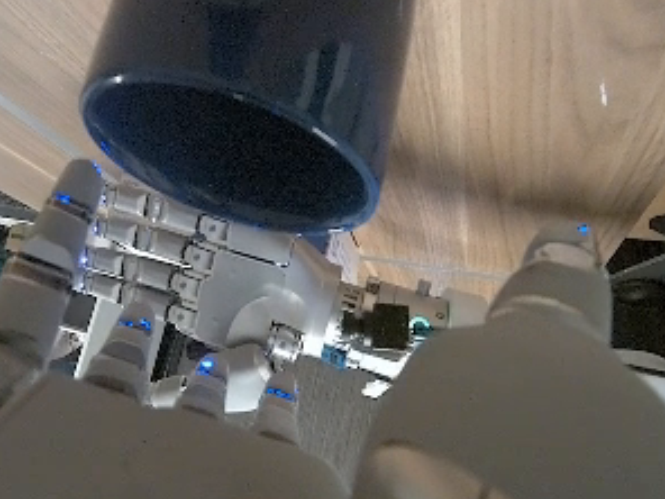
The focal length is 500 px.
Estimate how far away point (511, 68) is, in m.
0.225
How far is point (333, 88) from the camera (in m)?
0.108
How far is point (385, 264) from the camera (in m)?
0.553
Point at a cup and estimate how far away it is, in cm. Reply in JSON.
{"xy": [252, 7], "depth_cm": 10.2}
